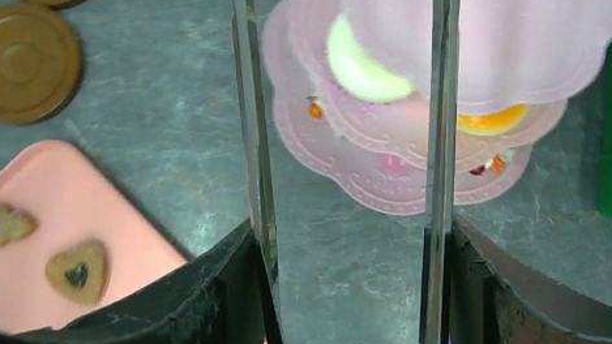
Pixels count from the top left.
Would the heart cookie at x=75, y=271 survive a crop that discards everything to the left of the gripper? no
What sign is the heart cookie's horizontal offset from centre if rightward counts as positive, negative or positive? negative
